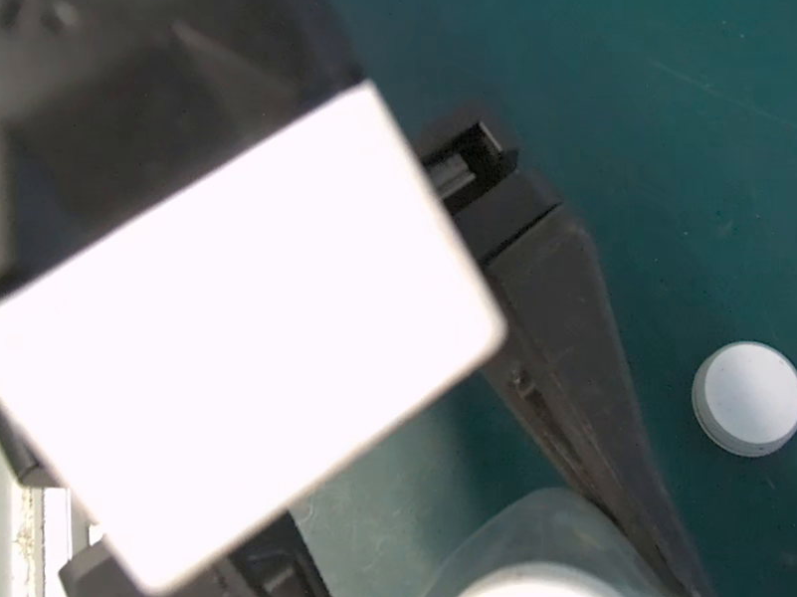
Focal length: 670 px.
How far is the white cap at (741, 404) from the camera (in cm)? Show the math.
Real size ≈ 4.3 cm
Endpoints: (709, 437), (788, 359)
Apparent size = √((788 - 709)² + (437 - 359)²) = 111 px
Depth = focal length × real size / apparent size = 670 × 4.3 / 111 = 26.0 cm
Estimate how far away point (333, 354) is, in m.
0.049
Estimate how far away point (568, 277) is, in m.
0.123
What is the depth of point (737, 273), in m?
0.291
